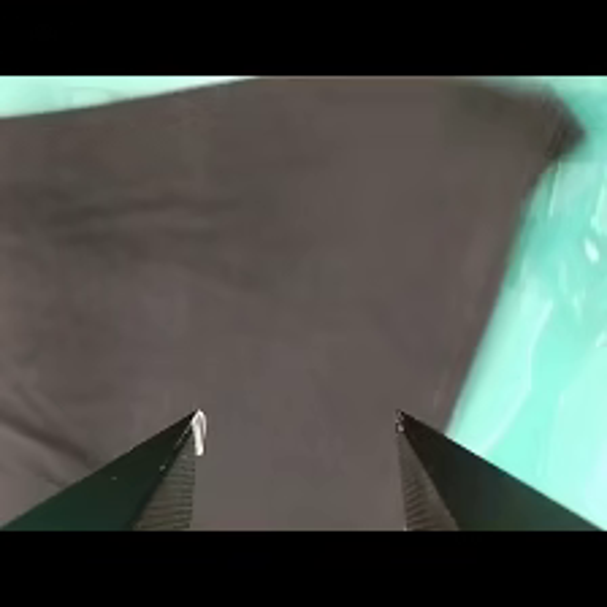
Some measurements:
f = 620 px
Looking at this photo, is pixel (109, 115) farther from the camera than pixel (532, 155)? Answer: yes
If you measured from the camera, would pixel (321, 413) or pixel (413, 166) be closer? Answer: pixel (413, 166)
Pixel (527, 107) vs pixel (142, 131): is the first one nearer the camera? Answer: yes
